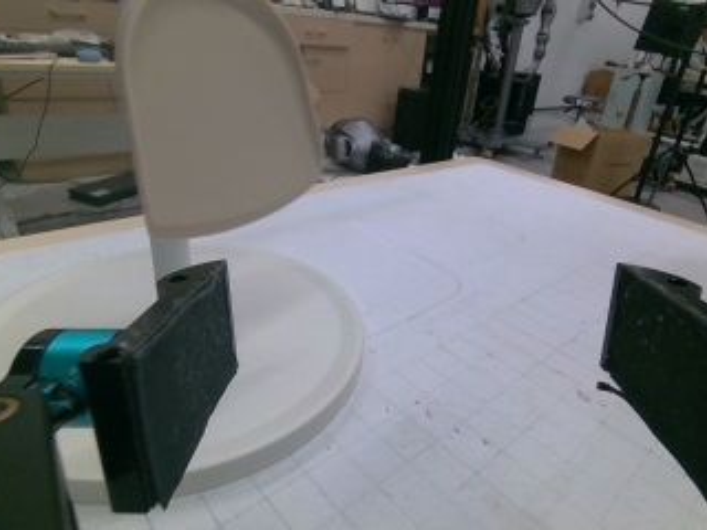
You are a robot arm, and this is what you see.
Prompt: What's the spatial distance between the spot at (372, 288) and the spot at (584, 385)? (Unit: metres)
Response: About 0.153 metres, straight-line.

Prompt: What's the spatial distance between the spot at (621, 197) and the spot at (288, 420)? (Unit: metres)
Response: About 3.033 metres, straight-line.

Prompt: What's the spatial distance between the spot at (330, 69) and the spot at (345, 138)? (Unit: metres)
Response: About 0.606 metres, straight-line.

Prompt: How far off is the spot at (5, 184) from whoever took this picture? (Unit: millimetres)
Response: I'd say 2192 millimetres.

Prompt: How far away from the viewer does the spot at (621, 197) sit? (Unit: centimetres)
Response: It's roughly 274.7 centimetres from the lens.

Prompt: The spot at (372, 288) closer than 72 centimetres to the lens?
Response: Yes.

